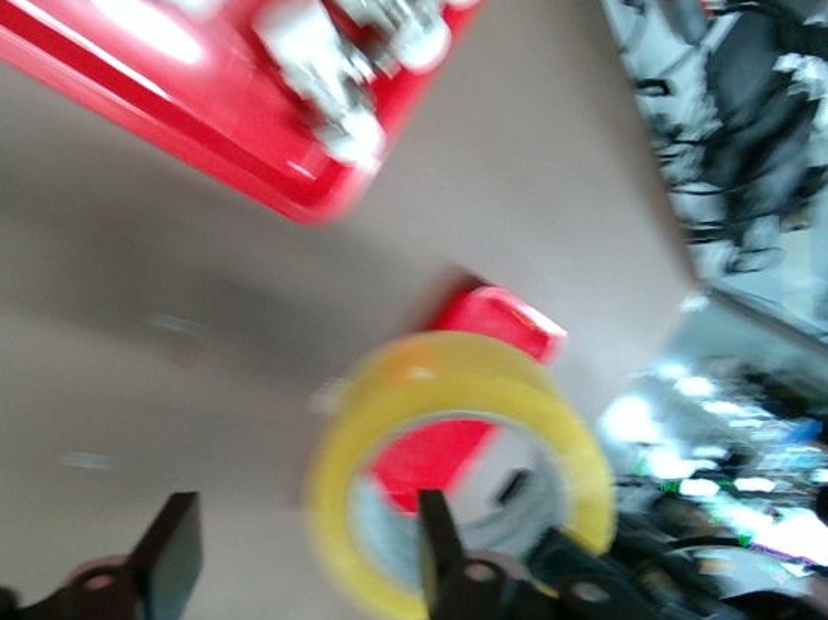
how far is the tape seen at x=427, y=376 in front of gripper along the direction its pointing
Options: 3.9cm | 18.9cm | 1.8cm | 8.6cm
8.6cm
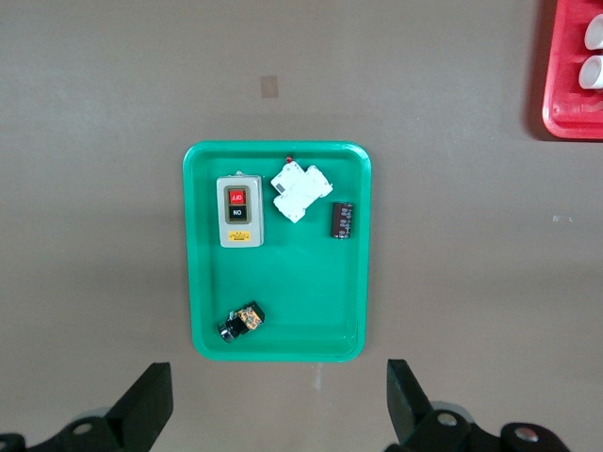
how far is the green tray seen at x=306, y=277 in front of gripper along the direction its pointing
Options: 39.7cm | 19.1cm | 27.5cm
39.7cm
